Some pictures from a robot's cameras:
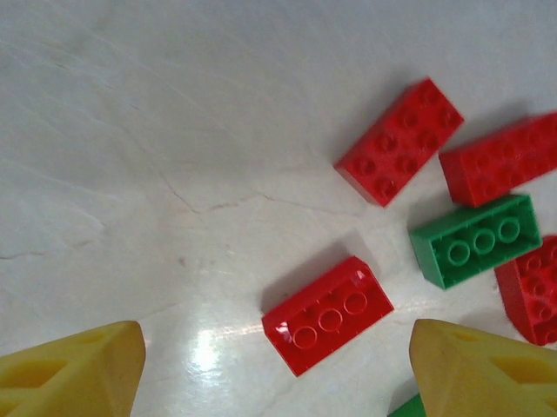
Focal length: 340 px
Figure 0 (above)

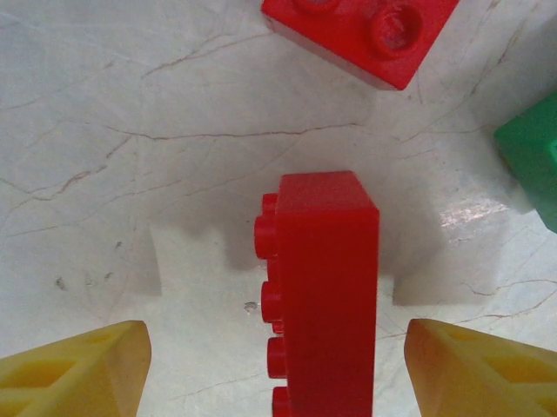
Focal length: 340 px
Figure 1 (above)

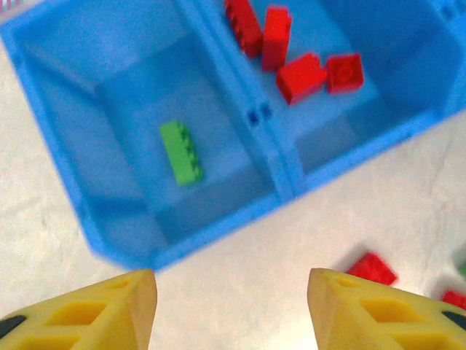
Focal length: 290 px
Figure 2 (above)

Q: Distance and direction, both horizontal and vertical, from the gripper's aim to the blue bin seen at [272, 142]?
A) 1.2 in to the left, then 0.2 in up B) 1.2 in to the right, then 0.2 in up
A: B) 1.2 in to the right, then 0.2 in up
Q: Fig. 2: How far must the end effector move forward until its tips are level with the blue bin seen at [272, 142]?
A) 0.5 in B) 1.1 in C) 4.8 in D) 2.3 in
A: C) 4.8 in
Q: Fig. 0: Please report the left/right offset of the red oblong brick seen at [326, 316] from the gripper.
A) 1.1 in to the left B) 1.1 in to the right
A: B) 1.1 in to the right
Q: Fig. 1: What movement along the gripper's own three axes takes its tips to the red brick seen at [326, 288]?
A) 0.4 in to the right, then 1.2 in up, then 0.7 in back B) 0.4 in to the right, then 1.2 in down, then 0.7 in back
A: A) 0.4 in to the right, then 1.2 in up, then 0.7 in back
